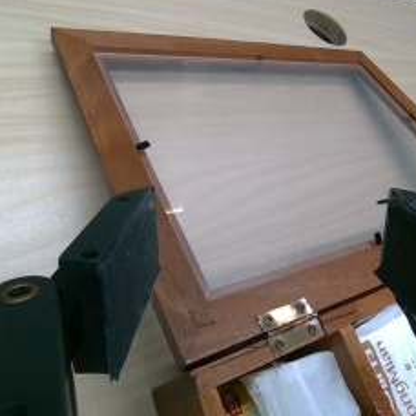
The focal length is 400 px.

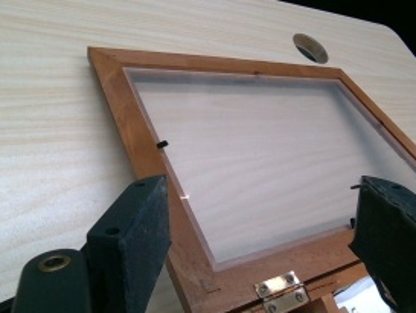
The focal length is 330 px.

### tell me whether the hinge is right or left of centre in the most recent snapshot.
Right.

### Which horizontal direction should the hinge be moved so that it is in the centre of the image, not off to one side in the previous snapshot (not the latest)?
Left.

